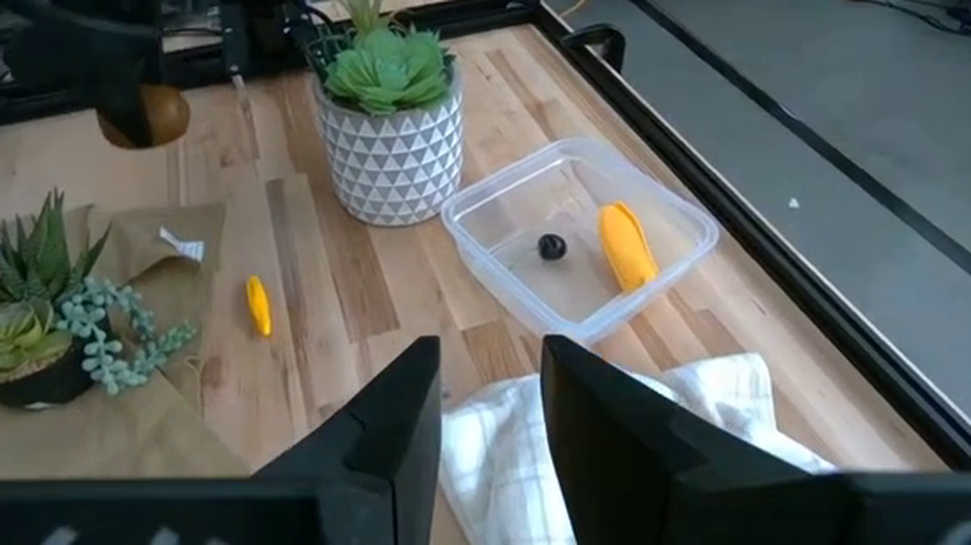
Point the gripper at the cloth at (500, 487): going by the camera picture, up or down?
Down, toward the cloth at (500, 487).
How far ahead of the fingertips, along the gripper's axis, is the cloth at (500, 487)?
Roughly 178 mm ahead of the tips.
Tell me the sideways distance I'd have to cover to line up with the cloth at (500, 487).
23 mm right to line up with the cloth at (500, 487).
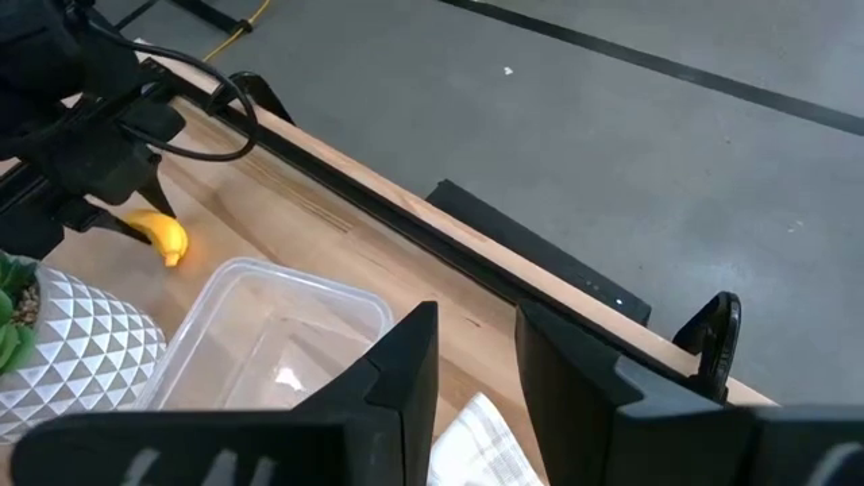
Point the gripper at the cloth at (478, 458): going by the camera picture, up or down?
Down, toward the cloth at (478, 458).
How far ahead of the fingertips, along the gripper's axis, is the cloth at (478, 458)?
Roughly 138 mm ahead of the tips.
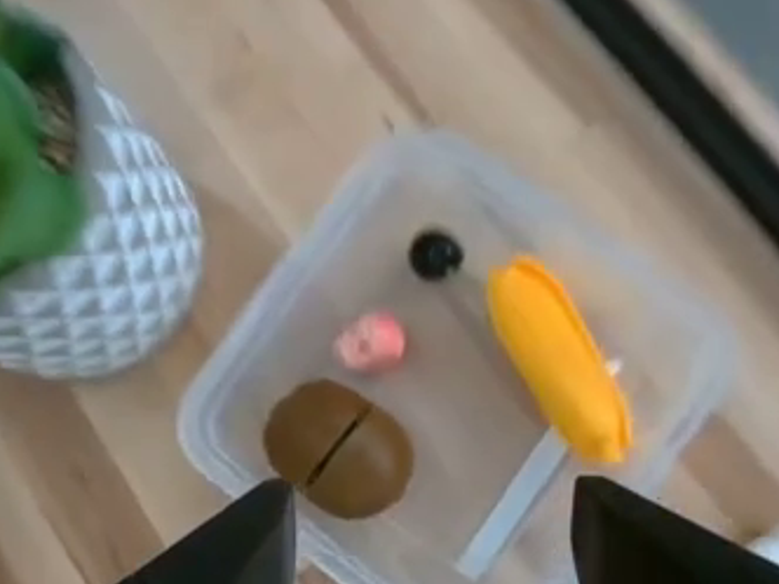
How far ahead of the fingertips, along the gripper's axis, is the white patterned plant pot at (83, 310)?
Roughly 192 mm ahead of the tips.
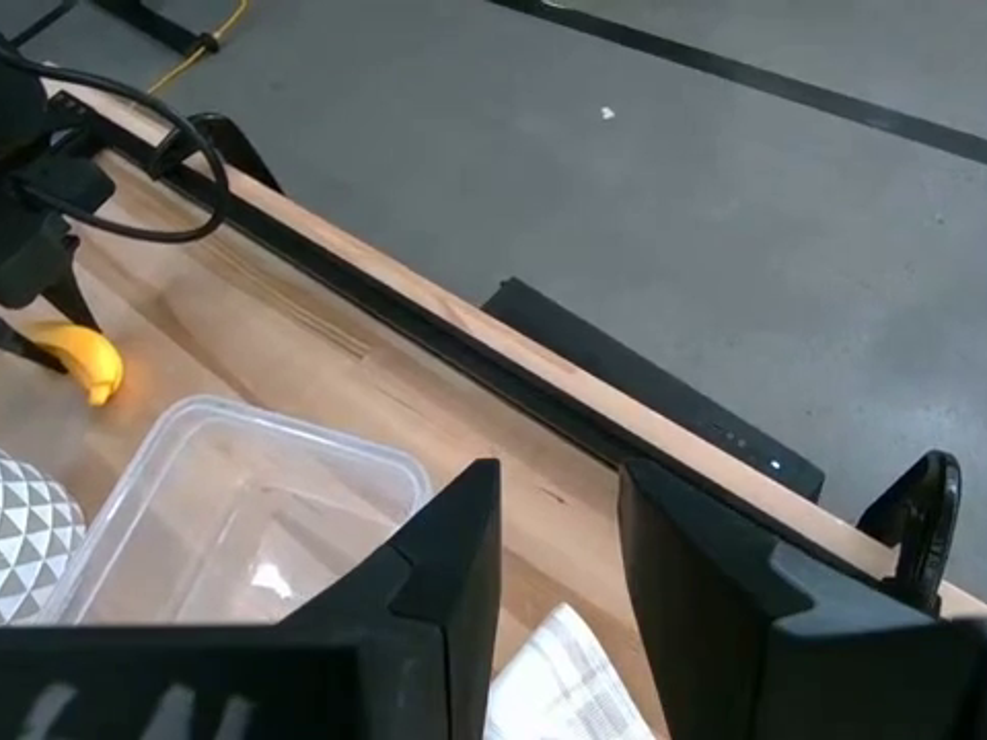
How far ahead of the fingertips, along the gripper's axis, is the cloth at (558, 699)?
Roughly 137 mm ahead of the tips.
